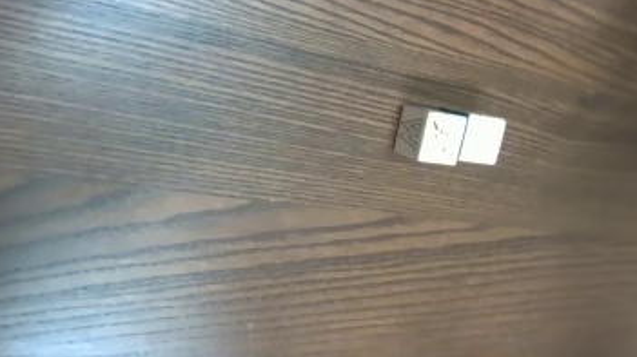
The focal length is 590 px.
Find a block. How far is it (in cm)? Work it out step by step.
Pixel: (432, 129)
Edges: (397, 130), (462, 141)
Apparent span = √((462 − 397)² + (141 − 130)²) = 66 px
Real span ≈ 4.0 cm
Depth = focal length × real span ÷ apparent span = 590 × 4.0 ÷ 66 = 35.8 cm
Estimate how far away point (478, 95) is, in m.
0.39
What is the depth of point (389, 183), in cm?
38.5
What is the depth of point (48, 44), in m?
0.28
